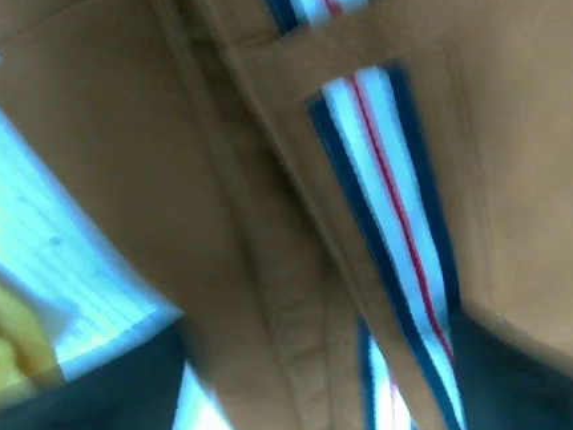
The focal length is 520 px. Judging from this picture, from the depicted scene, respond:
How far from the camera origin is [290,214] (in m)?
0.133

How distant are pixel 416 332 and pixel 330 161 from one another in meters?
0.065

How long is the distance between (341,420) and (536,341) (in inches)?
3.01

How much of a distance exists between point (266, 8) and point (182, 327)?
0.077 m

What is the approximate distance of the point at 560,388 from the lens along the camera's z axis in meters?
0.080

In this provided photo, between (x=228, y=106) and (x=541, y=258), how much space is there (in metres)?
0.117

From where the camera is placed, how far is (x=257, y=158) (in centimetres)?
12.6

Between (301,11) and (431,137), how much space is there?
0.046 meters

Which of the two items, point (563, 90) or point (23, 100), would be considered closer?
point (23, 100)

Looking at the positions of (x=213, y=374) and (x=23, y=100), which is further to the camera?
(x=213, y=374)

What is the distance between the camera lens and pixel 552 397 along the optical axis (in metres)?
0.076

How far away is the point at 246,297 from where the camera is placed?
0.142 meters

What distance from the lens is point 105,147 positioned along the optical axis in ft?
0.399

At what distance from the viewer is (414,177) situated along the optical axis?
0.136m

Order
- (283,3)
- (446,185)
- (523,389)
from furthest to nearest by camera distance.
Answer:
(446,185) > (283,3) > (523,389)

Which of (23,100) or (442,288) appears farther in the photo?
(442,288)

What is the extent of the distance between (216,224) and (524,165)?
91 mm

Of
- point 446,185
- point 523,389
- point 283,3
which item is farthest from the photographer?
point 446,185

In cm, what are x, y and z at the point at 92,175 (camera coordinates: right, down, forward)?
(-4.5, -0.9, 12.4)

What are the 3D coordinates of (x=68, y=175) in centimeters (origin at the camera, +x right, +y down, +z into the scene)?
(-5.0, -0.9, 12.3)

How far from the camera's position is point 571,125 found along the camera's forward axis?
15.3 cm

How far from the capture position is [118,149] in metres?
0.122

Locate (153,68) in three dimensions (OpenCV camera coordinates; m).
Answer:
(-0.029, -0.032, 0.117)
